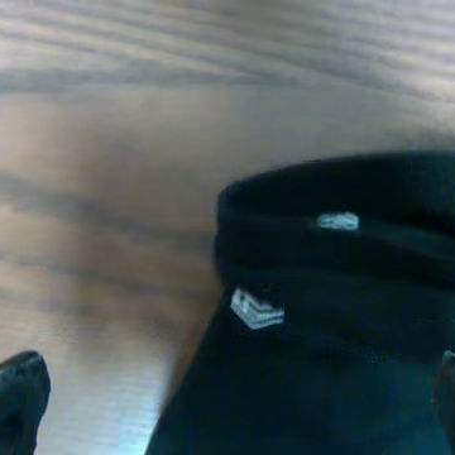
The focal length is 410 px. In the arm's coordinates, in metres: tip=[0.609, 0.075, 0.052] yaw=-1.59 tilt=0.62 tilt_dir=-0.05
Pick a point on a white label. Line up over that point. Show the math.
White label: pixel (255, 310)
Spot straight below the gripper: (237, 350)
Offset right in the picture ~ 0.007 m
Offset up in the picture ~ 0.013 m
Picture right, in the arm's axes = (cos(yaw), sin(yaw)) = (cos(-1.59), sin(-1.59)) = (-0.019, -1.000)
Picture up, in the arm's axes = (-sin(yaw), cos(yaw)) = (1.000, -0.019)
Move = offset right * picture right + offset up * picture up = 0.007 * (-0.019, -1.000) + 0.013 * (1.000, -0.019) = (0.013, -0.007) m
Goal = tip + move = (0.609, 0.075) + (0.013, -0.007) = (0.622, 0.068) m
Length of the move = sqrt(0.013**2 + (-0.007)**2) = 0.015 m
Lined up before moving (within 0.02 m)? 0.015 < 0.02, so yes
